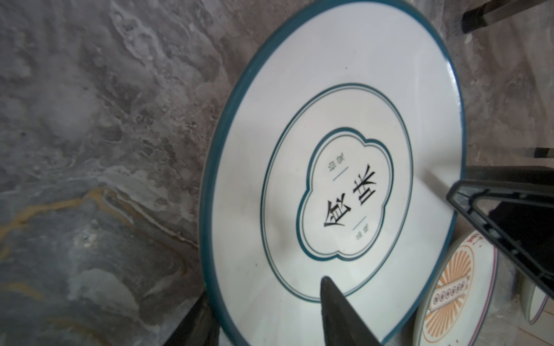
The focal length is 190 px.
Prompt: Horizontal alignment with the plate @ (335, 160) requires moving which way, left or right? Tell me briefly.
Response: Right for the plate @ (335, 160).

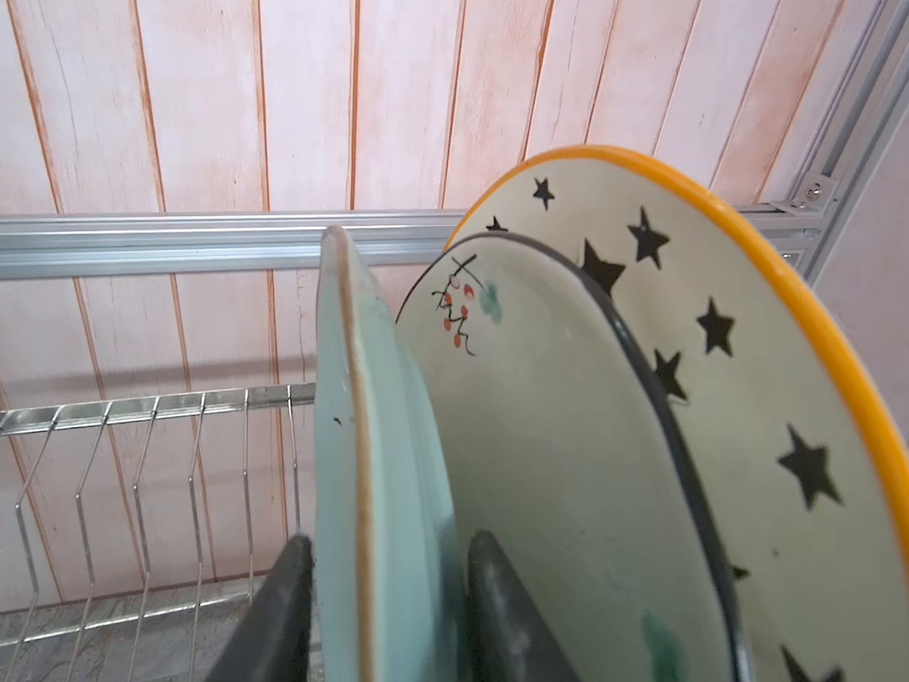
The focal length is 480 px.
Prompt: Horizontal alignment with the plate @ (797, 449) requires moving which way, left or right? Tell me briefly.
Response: Right for the plate @ (797, 449).

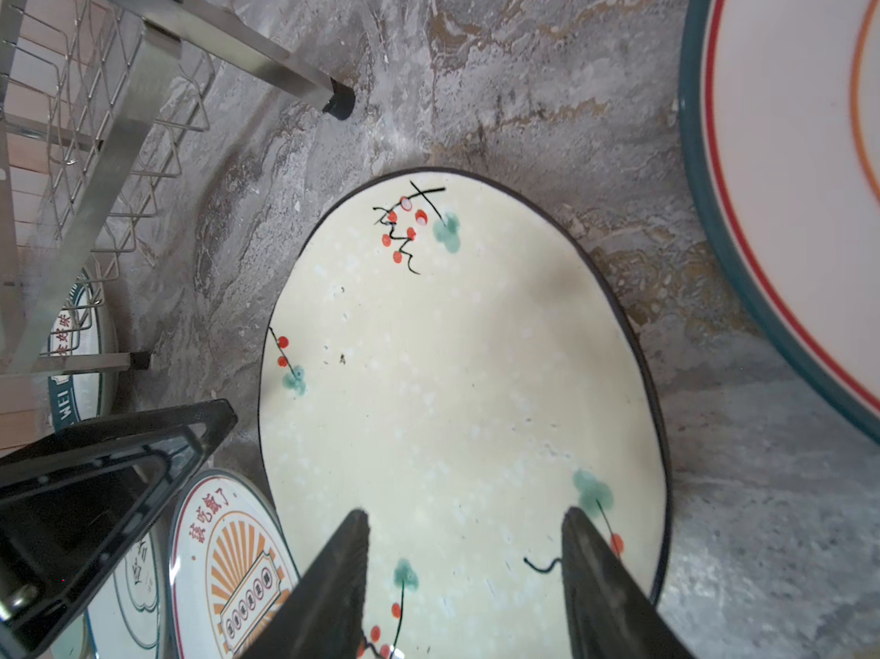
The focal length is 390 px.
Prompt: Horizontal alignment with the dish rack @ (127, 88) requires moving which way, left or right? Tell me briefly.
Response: Left for the dish rack @ (127, 88).

